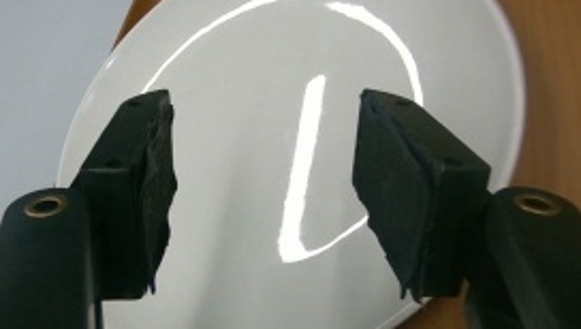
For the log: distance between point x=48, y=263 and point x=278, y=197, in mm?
133
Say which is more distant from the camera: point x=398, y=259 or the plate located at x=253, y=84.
plate located at x=253, y=84
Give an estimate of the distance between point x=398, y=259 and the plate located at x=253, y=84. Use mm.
149
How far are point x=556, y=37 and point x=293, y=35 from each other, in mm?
108
